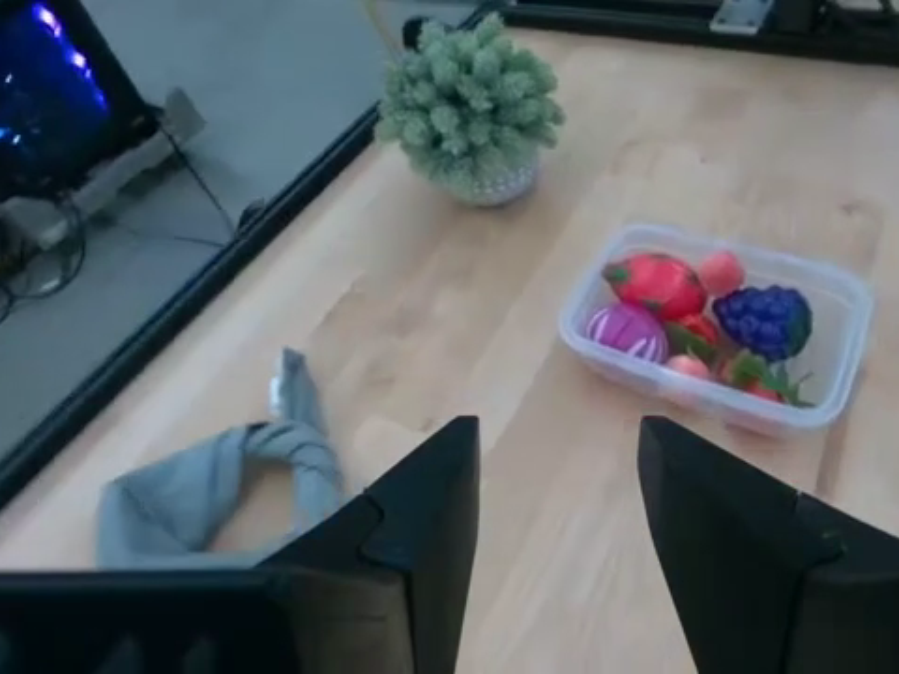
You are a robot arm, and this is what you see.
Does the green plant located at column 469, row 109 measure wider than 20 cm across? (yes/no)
no
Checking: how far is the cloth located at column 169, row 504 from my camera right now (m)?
roughly 0.382 m
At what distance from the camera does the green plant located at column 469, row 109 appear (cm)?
roughly 46.2 cm
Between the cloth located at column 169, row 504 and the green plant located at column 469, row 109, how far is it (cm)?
roughly 34.6 cm
